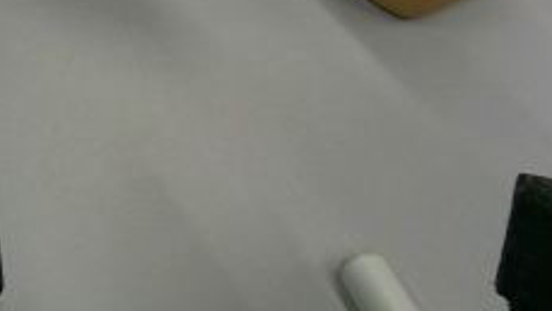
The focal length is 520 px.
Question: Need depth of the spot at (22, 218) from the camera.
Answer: 14.0 cm

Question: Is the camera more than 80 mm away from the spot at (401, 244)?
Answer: Yes

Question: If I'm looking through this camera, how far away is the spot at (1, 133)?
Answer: 15.1 cm

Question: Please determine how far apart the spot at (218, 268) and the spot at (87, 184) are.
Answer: 4.6 cm

